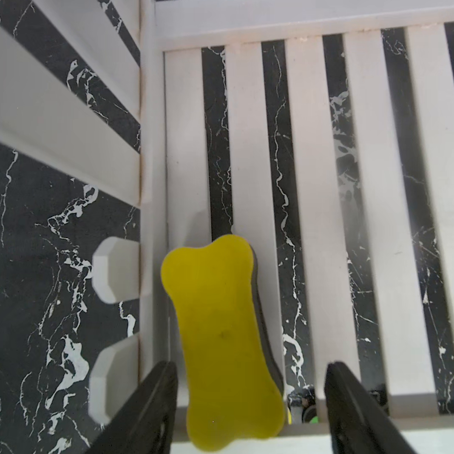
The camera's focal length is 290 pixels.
Move the jaws to point at the yellow-topped bone-shaped eraser near (208, 276): how far each way?
1.7 cm to the left and 1.8 cm up to line up with the yellow-topped bone-shaped eraser near (208, 276).
Please report the distance between the lens and the yellow-topped bone-shaped eraser near (208, 276).
Somewhere near 11.2 cm.
